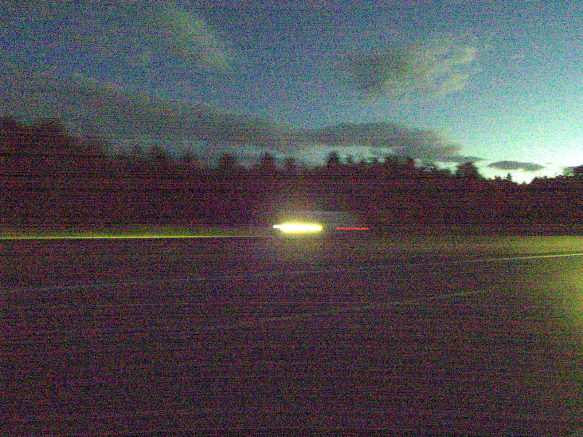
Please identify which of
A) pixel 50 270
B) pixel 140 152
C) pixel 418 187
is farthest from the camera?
pixel 418 187

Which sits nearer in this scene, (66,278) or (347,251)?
(66,278)

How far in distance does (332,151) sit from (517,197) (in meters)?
39.0

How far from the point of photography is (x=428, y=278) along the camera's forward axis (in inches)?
350

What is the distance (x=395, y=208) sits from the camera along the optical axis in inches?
2016

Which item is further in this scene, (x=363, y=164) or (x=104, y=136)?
(x=363, y=164)

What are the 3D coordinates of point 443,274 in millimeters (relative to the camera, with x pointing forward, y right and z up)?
(9670, 4151, -1473)

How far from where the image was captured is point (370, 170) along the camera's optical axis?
69.7 meters

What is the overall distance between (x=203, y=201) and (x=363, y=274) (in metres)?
48.0

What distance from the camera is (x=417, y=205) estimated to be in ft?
199

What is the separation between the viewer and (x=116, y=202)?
47301 mm

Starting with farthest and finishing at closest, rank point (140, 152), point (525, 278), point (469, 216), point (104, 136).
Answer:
point (469, 216) → point (140, 152) → point (104, 136) → point (525, 278)

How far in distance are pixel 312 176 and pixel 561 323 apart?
199 ft

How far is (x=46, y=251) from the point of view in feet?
26.5

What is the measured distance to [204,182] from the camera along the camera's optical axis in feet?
189

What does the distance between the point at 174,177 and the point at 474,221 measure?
163 feet

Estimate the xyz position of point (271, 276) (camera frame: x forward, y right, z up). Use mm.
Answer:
(8664, -482, -1358)

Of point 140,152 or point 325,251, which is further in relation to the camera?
point 140,152

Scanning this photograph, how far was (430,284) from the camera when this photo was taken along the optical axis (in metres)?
8.13

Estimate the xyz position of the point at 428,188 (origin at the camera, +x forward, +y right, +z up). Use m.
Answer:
(65.21, 25.15, 5.26)

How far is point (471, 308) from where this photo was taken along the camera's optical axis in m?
6.02

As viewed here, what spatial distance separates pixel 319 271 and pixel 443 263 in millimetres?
4802

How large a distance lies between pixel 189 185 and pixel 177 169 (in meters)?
2.67
